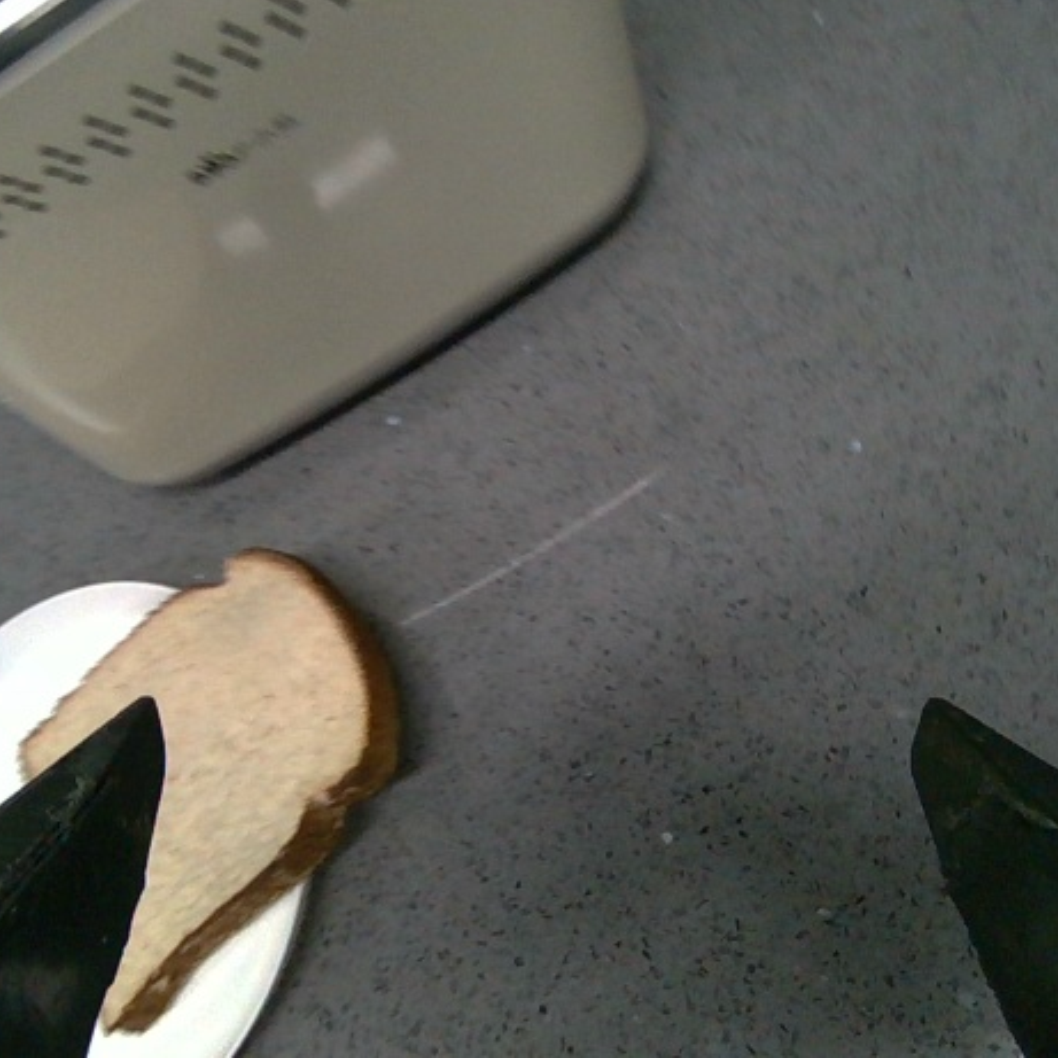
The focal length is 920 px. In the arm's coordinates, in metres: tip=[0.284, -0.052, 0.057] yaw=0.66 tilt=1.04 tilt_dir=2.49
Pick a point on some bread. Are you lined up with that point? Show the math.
Bread: at (249, 749)
Spot straight below the gripper: (721, 871)
Error right in the picture ≈ -0.130 m
Error up in the picture ≈ 0.034 m
Picture right, in the arm's axes = (cos(yaw), sin(yaw)) = (cos(0.66), sin(0.66)) = (0.790, 0.613)
Picture up, in the arm's axes = (-sin(yaw), cos(yaw)) = (-0.613, 0.790)
Move = error right × picture right + error up × picture up = -0.130 × (0.790, 0.613) + 0.034 × (-0.613, 0.790) = (-0.124, -0.053) m
Goal = tip + move = (0.284, -0.052) + (-0.124, -0.053) = (0.160, -0.105) m
Distance to move = √((-0.124)² + (-0.053)²) = 0.135 m
Lined up (within 0.02 m)? 0.135 ≥ 0.02, so no
